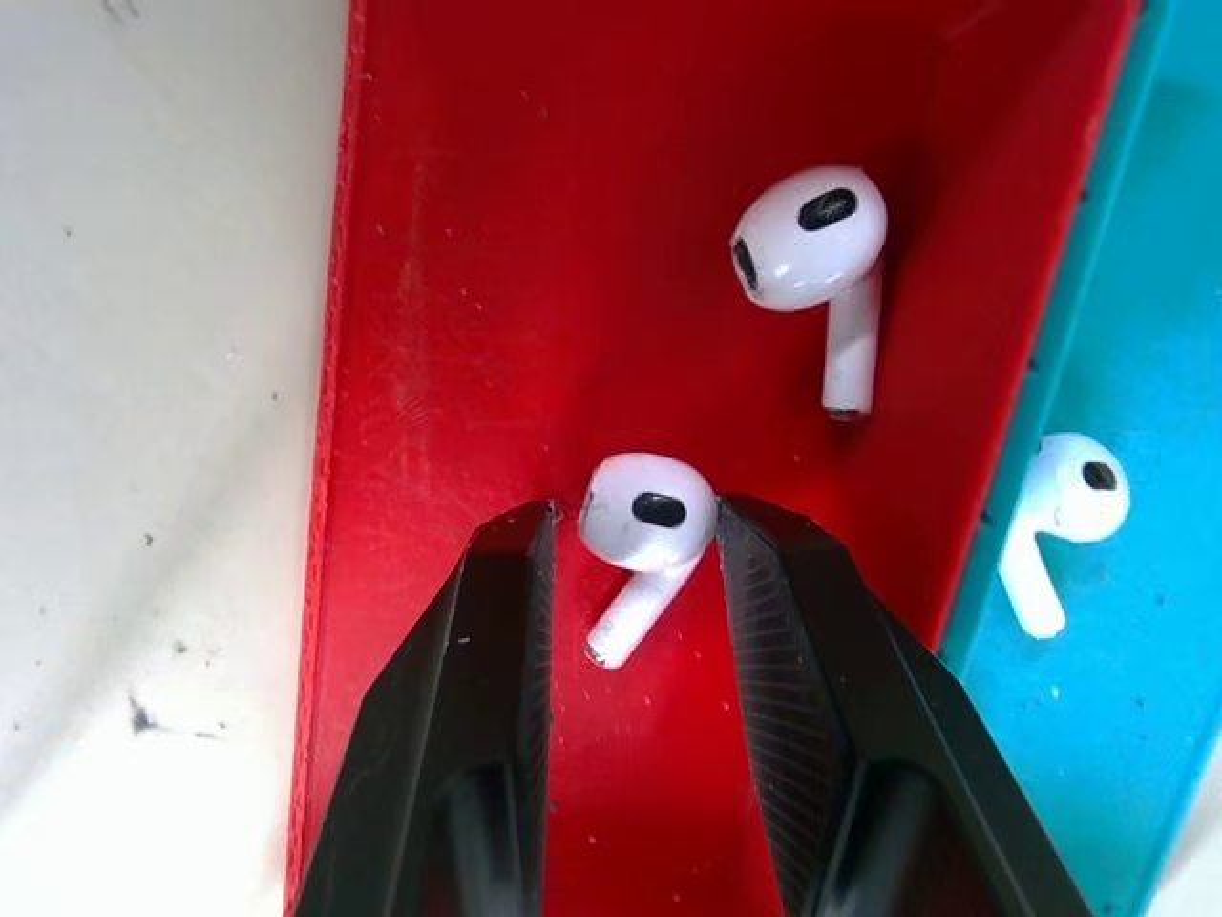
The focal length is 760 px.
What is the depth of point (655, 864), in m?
0.130
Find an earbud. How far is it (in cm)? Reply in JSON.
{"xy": [646, 520], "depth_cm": 10.0}
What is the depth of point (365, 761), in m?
0.058
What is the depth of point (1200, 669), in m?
0.125
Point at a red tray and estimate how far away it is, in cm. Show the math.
Location: (554, 161)
Endpoints: (319, 421), (989, 470)
Size in the image = √((989 − 319)² + (470 − 421)²) = 672 px
Real size ≈ 8.5 cm
Distance = focal length × real size / size in the image = 760 × 8.5 / 672 = 9.6 cm
